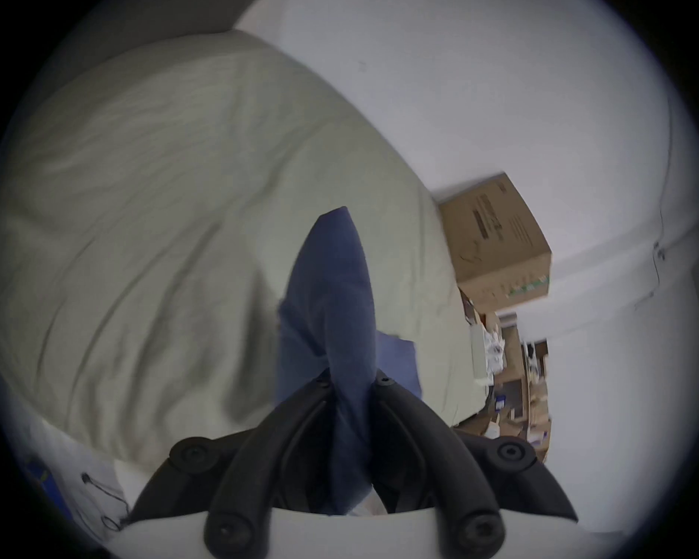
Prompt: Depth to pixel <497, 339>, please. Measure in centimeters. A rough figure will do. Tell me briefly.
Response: The camera sees pixel <497, 339> at a depth of 117 cm.

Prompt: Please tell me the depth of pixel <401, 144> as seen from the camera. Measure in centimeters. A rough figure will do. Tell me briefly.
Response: Pixel <401, 144> lies at roughly 91 cm from the camera.

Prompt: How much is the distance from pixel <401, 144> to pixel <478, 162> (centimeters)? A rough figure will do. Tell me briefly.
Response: The real-world distance between pixel <401, 144> and pixel <478, 162> is approximately 46 cm.

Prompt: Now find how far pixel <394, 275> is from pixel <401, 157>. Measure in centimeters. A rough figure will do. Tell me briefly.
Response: Pixel <401, 157> and pixel <394, 275> sit about 81 cm from each other.

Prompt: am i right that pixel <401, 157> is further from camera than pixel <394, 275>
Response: yep

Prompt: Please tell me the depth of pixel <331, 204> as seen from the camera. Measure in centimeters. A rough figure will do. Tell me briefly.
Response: Pixel <331, 204> is at a depth of 40 cm.

